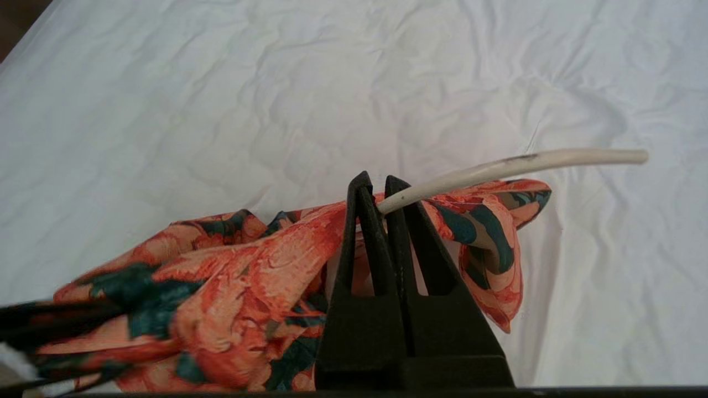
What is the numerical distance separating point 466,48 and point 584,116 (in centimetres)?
19.4

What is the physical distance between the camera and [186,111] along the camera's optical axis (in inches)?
21.91

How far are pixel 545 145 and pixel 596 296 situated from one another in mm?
200

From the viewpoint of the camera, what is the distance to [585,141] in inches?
18.50

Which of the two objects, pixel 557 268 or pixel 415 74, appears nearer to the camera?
pixel 557 268

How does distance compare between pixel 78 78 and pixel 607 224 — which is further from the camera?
pixel 78 78

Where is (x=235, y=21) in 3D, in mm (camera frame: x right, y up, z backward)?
(-204, 299, -589)

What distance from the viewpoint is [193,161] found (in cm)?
53.5

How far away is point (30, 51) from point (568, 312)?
0.911 m

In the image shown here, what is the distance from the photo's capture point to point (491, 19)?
547 millimetres

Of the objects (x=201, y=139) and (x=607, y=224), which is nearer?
(x=607, y=224)

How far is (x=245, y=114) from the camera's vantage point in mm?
549

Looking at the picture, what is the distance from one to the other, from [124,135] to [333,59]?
0.350 m

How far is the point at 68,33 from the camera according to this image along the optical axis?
1.974ft

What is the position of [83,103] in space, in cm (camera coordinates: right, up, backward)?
(-44.5, 15.8, -57.0)

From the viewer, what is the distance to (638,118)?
474 mm

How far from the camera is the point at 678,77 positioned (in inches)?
19.25
